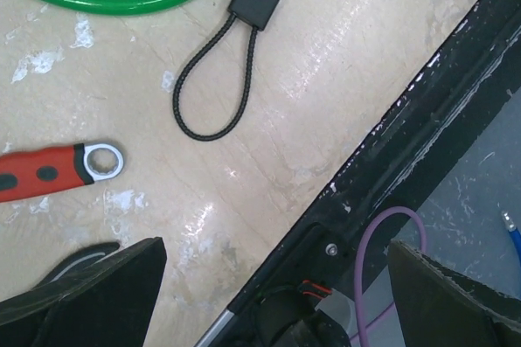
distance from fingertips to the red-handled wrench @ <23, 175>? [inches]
9.4 inches

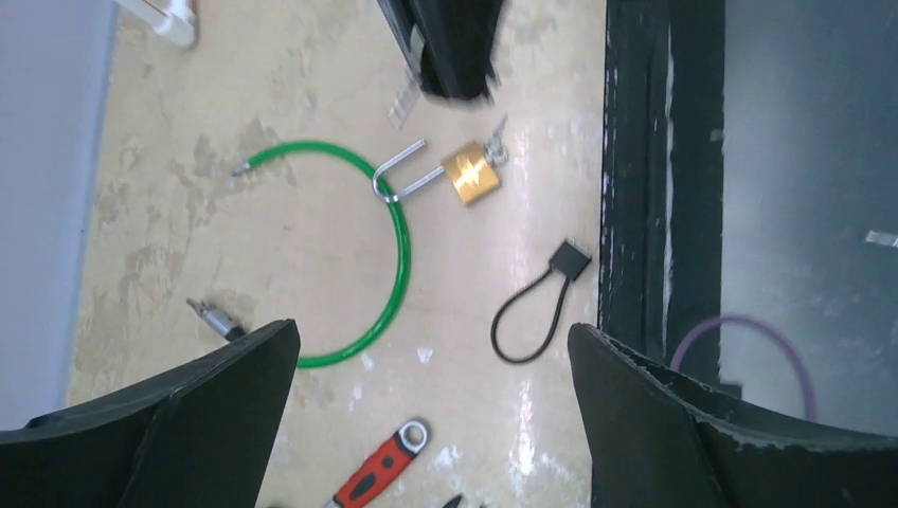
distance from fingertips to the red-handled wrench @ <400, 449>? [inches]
15.0 inches

